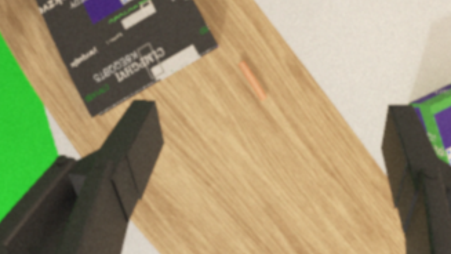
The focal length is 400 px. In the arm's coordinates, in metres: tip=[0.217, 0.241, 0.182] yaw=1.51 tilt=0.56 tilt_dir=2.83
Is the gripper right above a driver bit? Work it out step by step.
Driver bit: pixel (253, 80)
Going straight down, the gripper lands at: (248, 97)
Offset right in the picture ≈ 0.005 m
Offset up in the picture ≈ 0.017 m
Picture right, in the arm's axes = (cos(yaw), sin(yaw)) = (cos(1.51), sin(1.51)) = (0.061, 0.998)
Picture up, in the arm's axes = (-sin(yaw), cos(yaw)) = (-0.998, 0.061)
Move = offset right × picture right + offset up × picture up = 0.005 × (0.061, 0.998) + 0.017 × (-0.998, 0.061) = (-0.017, 0.006) m
New position = tip + move = (0.217, 0.241) + (-0.017, 0.006) = (0.200, 0.247) m
Distance to move = √((-0.017)² + 0.006²) = 0.018 m
Lined up (within 0.02 m)? 0.018 < 0.02, so yes
